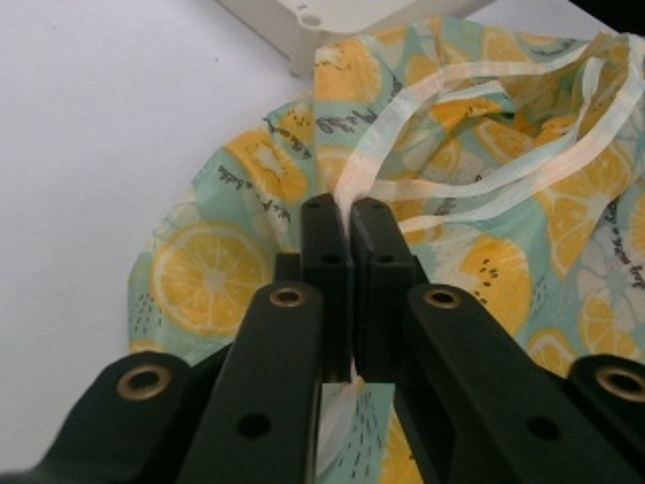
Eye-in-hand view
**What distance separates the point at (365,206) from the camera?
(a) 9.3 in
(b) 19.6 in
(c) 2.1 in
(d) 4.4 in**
d

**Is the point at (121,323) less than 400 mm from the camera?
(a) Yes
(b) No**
a

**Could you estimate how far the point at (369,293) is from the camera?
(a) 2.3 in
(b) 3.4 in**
b

